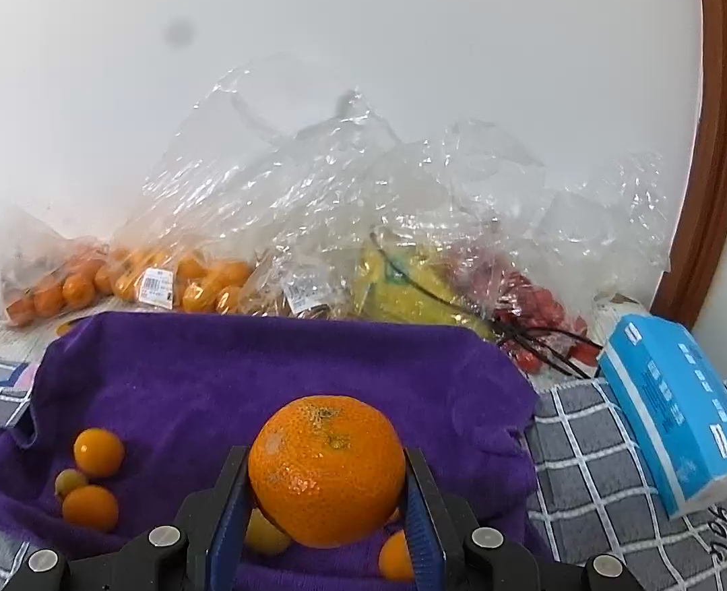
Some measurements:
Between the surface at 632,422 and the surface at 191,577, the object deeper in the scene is the surface at 632,422.
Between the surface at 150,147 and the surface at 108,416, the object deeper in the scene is the surface at 150,147.
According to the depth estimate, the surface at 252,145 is 370 millimetres from the camera.
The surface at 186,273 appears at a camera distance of 388 millimetres.
